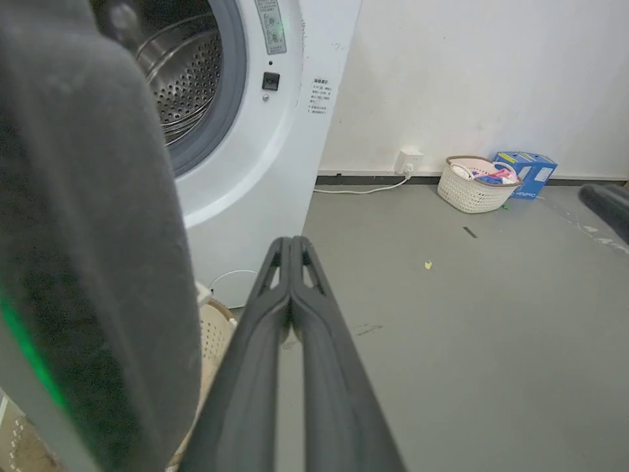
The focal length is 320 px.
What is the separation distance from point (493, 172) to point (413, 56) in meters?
0.576

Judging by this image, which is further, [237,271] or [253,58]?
[237,271]

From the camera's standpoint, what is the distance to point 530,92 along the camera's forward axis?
1.249m

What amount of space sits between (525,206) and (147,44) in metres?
1.568

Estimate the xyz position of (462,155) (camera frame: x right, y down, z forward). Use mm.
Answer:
(631, -346, 1379)

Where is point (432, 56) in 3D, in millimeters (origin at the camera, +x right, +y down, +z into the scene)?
(392, -598, 1049)

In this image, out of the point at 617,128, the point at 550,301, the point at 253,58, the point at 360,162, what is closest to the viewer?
the point at 253,58

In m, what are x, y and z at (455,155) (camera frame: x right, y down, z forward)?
(0.598, -0.344, 1.369)

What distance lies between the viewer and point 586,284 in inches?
42.43

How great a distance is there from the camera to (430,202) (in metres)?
1.319

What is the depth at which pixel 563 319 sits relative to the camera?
92.4 centimetres

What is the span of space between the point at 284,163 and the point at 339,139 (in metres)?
0.701

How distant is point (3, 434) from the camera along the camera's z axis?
338 millimetres

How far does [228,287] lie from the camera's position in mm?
622

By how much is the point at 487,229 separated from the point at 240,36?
116.5 centimetres

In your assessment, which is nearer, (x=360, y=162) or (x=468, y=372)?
(x=468, y=372)

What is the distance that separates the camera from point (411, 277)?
0.937 meters

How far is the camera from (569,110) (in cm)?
135.4

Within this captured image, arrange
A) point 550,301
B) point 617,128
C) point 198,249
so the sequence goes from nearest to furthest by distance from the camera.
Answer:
point 198,249 → point 550,301 → point 617,128

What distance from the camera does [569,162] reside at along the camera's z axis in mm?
1576

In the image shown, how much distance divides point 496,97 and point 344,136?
2.059ft

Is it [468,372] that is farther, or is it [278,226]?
[468,372]

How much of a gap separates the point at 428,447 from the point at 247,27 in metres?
0.722
